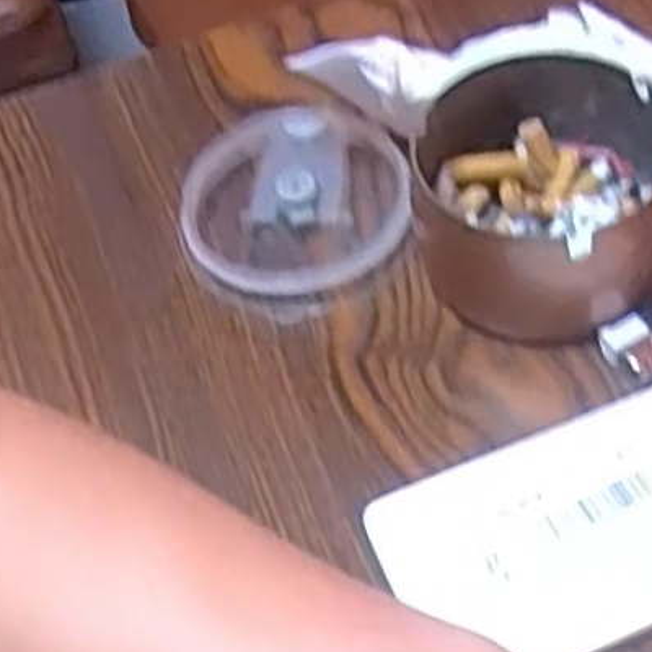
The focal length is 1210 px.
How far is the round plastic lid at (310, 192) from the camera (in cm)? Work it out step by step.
Edges: (180, 203), (411, 203)
Physical span ≈ 8.1 cm
Span in the image = 411 - 180 = 231 px
Depth = focal length * physical span / span in the image = 1210 * 8.1 / 231 = 42.4 cm
